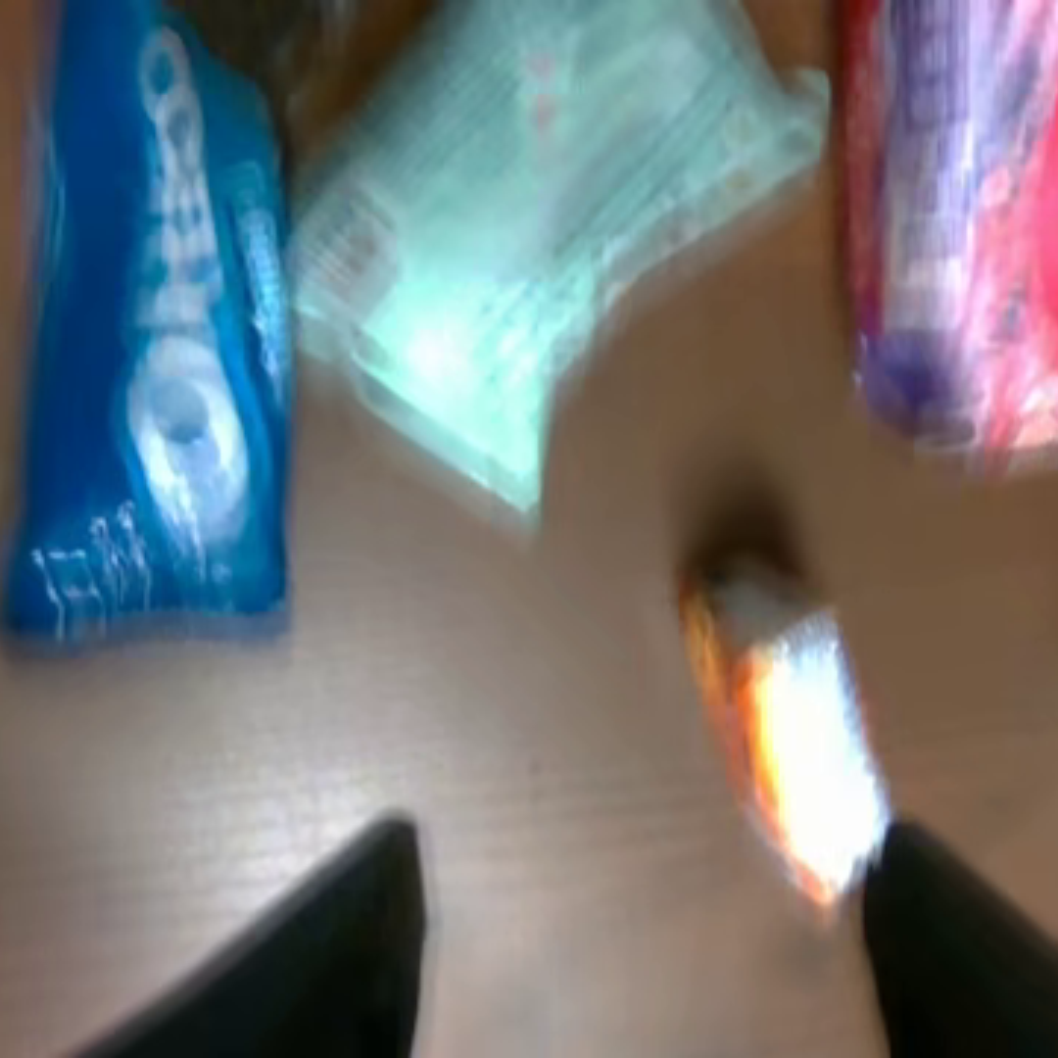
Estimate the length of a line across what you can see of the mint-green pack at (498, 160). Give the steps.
Real size ≈ 6.7 cm
Opposite edges: (388, 71), (642, 277)
Size in pixels = √((642 − 388)² + (277 − 71)²) = 327 px
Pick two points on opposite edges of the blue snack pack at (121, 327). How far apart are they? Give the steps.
Real size ≈ 5.7 cm
Opposite edges: (29, 325), (291, 332)
Size in pixels = √((291 − 29)² + (332 − 325)²) = 262 px
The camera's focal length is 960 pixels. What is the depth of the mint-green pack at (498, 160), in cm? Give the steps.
Depth = focal length × real size ÷ size in pixels = 960 × 6.7 ÷ 327 = 19.7 cm
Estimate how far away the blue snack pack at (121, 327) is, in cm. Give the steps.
Depth = focal length × real size ÷ size in pixels = 960 × 5.7 ÷ 262 = 20.9 cm
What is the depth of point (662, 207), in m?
0.208
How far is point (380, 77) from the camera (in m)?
0.198
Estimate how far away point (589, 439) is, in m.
0.255
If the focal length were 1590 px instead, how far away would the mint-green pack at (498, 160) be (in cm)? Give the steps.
Depth = focal length × real size ÷ size in pixels = 1590 × 6.7 ÷ 327 = 32.6 cm
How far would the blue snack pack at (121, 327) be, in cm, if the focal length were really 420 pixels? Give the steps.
Depth = focal length × real size ÷ size in pixels = 420 × 5.7 ÷ 262 = 9.1 cm
